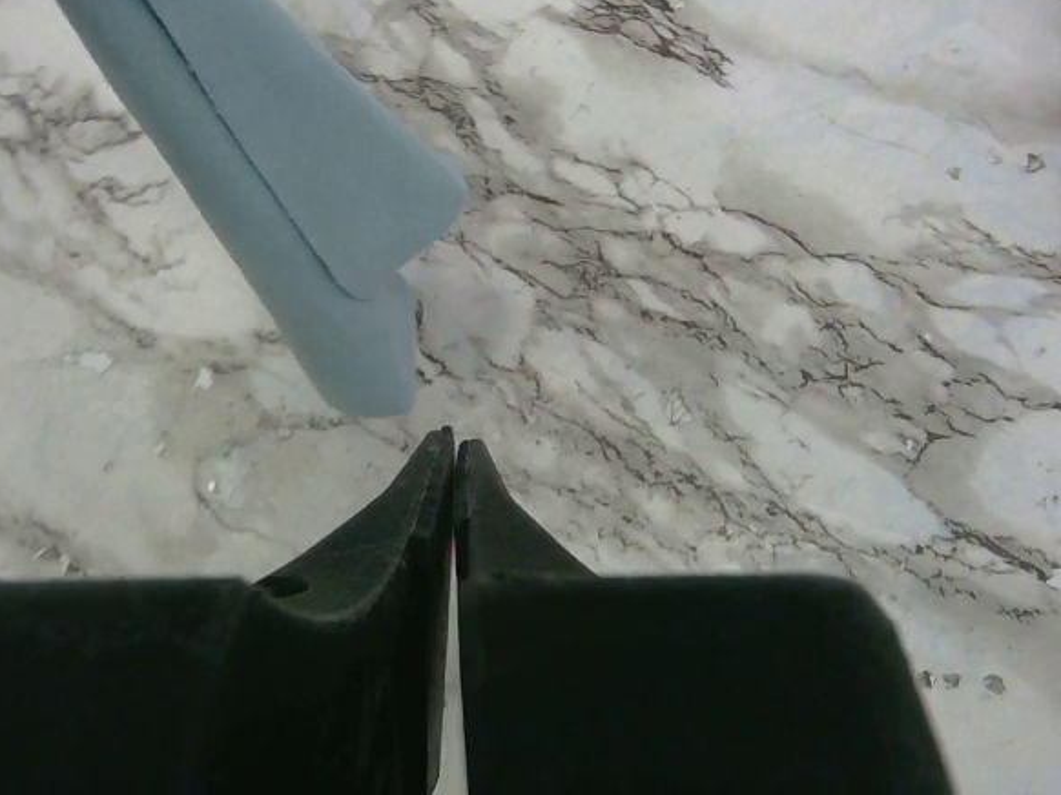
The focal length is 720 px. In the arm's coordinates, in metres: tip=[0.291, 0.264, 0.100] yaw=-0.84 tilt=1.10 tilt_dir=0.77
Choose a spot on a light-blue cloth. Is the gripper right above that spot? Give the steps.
Light-blue cloth: pixel (318, 188)
Spot straight below the gripper: (488, 482)
Gap right in the picture ≈ -0.022 m
Gap up in the picture ≈ 0.047 m
Picture right, in the arm's axes = (cos(yaw), sin(yaw)) = (cos(-0.84), sin(-0.84)) = (0.667, -0.745)
Picture up, in the arm's axes = (-sin(yaw), cos(yaw)) = (0.745, 0.667)
Move = gap right × picture right + gap up × picture up = -0.022 × (0.667, -0.745) + 0.047 × (0.745, 0.667) = (0.020, 0.048) m
Goal = tip + move = (0.291, 0.264) + (0.020, 0.048) = (0.311, 0.312) m
Distance to move = √(0.020² + 0.048²) = 0.052 m
Lined up (within 0.02 m)? 0.052 ≥ 0.02, so no
